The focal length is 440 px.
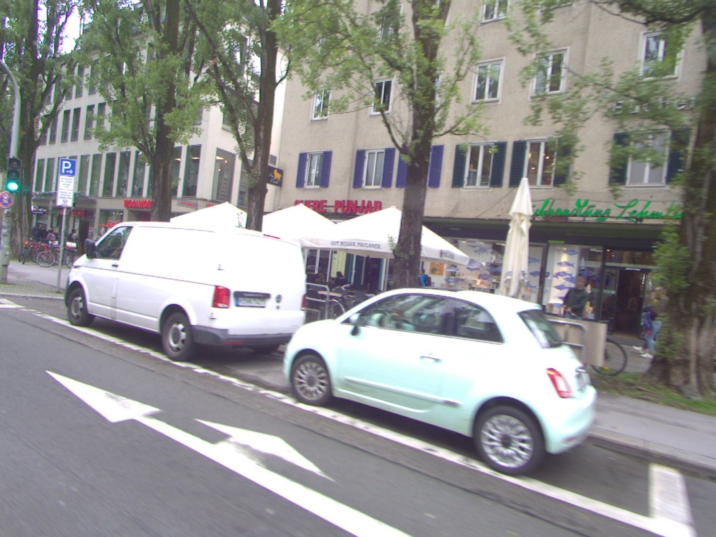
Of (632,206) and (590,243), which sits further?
(590,243)

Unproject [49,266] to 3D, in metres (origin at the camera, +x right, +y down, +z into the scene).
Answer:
(-13.57, -0.08, 20.43)

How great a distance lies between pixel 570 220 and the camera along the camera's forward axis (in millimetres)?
14260

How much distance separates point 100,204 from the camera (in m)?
32.8

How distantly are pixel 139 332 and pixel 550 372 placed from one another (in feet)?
24.1

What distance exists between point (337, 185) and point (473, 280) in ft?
25.2

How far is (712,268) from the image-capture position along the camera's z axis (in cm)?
699

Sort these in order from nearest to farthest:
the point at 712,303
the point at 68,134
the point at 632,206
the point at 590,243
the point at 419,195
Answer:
the point at 712,303, the point at 419,195, the point at 632,206, the point at 590,243, the point at 68,134

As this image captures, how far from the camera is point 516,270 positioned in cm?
1113

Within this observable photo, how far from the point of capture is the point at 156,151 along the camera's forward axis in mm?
16475

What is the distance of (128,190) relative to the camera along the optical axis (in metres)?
30.9

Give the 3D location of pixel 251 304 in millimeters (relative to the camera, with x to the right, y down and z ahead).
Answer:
(-1508, 491, 6374)

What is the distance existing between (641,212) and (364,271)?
36.9 ft

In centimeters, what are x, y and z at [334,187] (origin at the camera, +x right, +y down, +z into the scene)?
(-105, -357, 2038)

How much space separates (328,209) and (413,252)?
1059cm

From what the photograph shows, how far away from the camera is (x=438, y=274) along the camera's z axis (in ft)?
56.3

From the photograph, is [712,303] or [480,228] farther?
[480,228]

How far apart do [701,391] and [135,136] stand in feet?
58.2

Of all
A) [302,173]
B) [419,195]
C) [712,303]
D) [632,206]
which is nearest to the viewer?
[712,303]

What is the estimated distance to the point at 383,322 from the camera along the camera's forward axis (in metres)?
5.08

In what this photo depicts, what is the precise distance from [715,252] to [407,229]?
598 cm

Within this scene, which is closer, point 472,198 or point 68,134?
point 472,198

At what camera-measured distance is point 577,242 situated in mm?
13905
